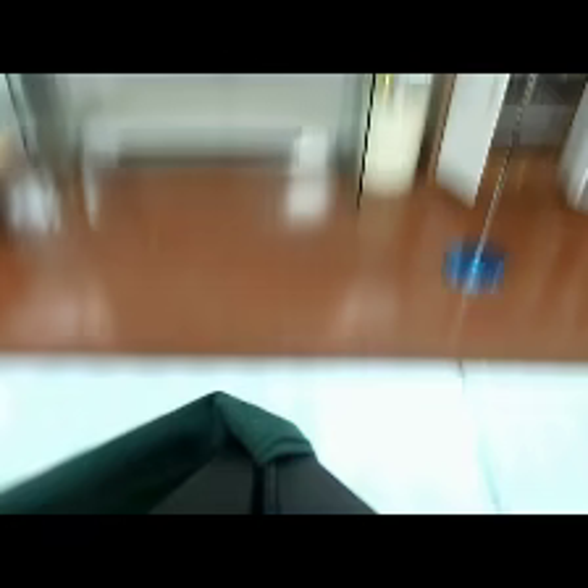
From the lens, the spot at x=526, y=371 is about 0.94 meters away.
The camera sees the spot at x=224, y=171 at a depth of 1.35 meters.
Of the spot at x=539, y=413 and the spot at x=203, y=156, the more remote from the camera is the spot at x=203, y=156.
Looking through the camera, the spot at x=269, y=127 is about 1.33 meters away.
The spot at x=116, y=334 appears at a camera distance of 0.98 meters.
